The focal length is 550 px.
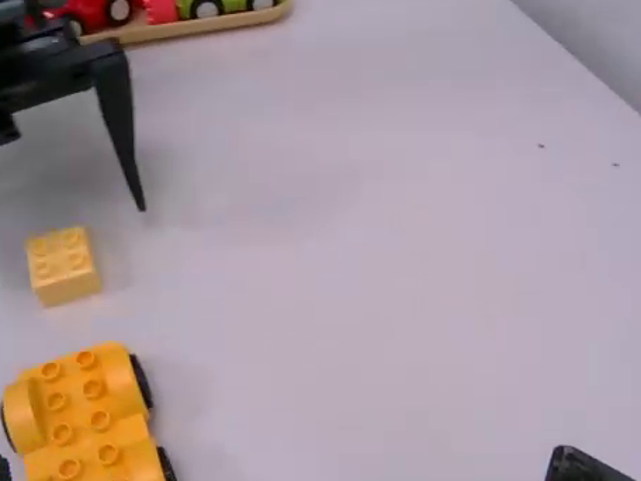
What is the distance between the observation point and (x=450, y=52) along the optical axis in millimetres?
468

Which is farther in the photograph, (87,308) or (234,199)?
(234,199)

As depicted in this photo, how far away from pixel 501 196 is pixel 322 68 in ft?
0.58

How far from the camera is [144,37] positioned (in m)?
0.45

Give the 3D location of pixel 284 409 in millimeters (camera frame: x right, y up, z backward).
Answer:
(-17, -80, -256)

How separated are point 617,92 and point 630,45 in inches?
1.36

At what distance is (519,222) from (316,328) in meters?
0.15

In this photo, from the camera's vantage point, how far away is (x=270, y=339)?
0.28 metres

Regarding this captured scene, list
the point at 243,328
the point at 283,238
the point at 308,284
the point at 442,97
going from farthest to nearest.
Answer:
the point at 442,97, the point at 283,238, the point at 308,284, the point at 243,328

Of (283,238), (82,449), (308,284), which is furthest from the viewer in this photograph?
(283,238)

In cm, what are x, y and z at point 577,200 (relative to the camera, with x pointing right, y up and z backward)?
(16.0, 2.4, -36.2)

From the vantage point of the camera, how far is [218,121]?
39.5 centimetres

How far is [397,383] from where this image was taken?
269 millimetres

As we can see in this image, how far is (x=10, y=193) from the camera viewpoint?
1.111 ft

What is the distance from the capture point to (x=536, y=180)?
37.2cm

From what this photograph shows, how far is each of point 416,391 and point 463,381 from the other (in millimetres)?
24

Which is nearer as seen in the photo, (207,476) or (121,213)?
(207,476)

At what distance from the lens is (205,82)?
0.43m

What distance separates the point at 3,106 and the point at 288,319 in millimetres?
184

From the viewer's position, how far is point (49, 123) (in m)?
0.39

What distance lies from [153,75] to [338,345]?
27.2 cm

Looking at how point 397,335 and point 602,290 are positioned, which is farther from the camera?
point 602,290

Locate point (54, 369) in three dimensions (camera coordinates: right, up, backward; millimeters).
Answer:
(-121, -58, -238)
